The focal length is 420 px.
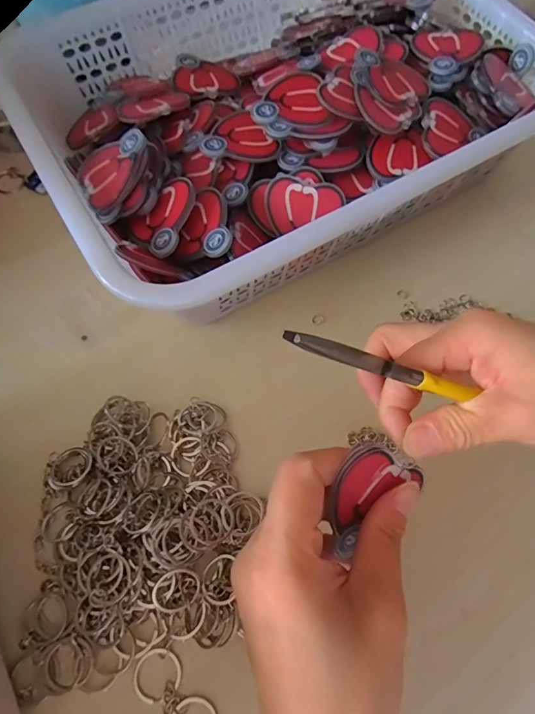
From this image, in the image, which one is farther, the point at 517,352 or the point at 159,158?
the point at 159,158

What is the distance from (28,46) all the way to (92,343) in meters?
0.213

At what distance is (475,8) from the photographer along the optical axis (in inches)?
13.01

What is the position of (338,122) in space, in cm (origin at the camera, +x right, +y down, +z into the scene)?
(4.7, -15.0, 27.4)

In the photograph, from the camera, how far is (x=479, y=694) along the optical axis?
20.4 cm

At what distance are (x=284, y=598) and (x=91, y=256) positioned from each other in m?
0.195

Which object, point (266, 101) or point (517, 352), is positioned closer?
point (517, 352)

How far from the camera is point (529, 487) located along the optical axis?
240 millimetres

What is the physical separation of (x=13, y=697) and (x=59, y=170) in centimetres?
28.6

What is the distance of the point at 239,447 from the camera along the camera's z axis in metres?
0.268

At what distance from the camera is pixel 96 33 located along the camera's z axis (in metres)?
0.338

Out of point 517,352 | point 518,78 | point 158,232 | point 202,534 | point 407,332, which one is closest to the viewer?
point 517,352

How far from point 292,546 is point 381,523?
47 mm

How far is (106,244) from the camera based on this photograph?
0.247 m

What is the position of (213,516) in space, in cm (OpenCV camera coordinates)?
(-3.0, 9.2, 23.9)

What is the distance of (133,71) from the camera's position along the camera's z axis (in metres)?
0.362

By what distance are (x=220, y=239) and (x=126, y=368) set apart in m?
0.111

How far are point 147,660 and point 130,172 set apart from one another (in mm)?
278

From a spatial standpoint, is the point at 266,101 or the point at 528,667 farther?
the point at 266,101

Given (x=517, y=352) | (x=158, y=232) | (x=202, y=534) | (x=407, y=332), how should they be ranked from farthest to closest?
(x=158, y=232), (x=202, y=534), (x=407, y=332), (x=517, y=352)

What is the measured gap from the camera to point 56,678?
217 mm

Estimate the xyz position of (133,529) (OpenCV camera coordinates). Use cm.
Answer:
(-7.4, 9.7, 23.5)

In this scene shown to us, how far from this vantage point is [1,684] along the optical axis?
0.673 ft
